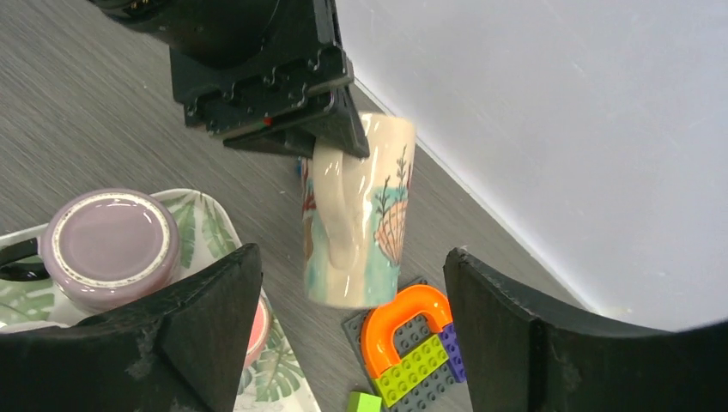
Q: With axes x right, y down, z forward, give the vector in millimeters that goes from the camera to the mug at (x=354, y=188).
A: (-3, -14, 236)
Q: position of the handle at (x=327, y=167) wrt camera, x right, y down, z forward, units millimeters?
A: (-19, -25, 221)
